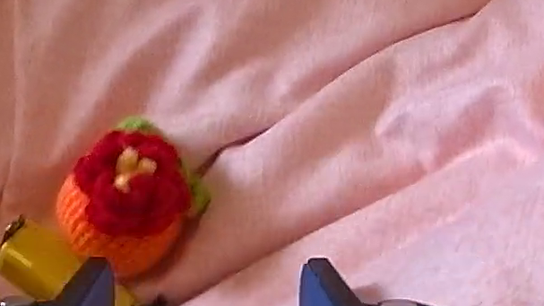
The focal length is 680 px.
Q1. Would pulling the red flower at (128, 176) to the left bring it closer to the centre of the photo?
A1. no

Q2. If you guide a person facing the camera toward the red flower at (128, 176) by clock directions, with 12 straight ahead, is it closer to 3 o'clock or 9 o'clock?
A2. 3 o'clock

